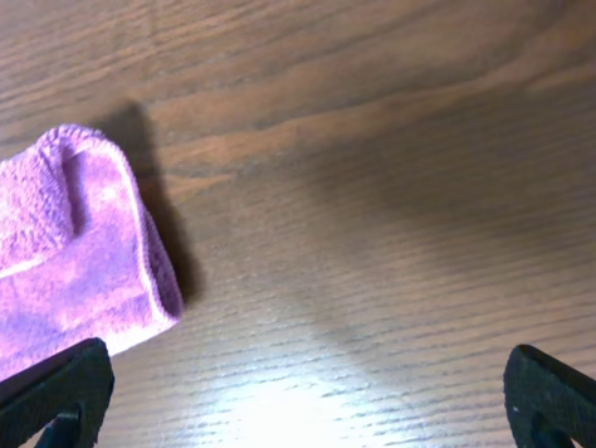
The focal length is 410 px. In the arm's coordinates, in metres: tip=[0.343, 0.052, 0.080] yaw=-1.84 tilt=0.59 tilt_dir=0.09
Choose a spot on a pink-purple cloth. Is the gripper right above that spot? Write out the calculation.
Pink-purple cloth: pixel (40, 272)
Where the gripper would land: (351, 326)
Offset right in the image ≈ -0.168 m
Offset up in the image ≈ 0.022 m
Image right, in the arm's axes = (cos(yaw), sin(yaw)) = (cos(-1.84), sin(-1.84)) = (-0.266, -0.964)
Image up, in the arm's axes = (-sin(yaw), cos(yaw)) = (0.964, -0.266)
Move = offset right × image right + offset up × image up = -0.168 × (-0.266, -0.964) + 0.022 × (0.964, -0.266) = (0.066, 0.156) m
Goal = tip + move = (0.343, 0.052) + (0.066, 0.156) = (0.409, 0.208) m
Distance to move = √(0.066² + 0.156²) = 0.169 m
Lined up (within 0.02 m)? 0.169 ≥ 0.02, so no
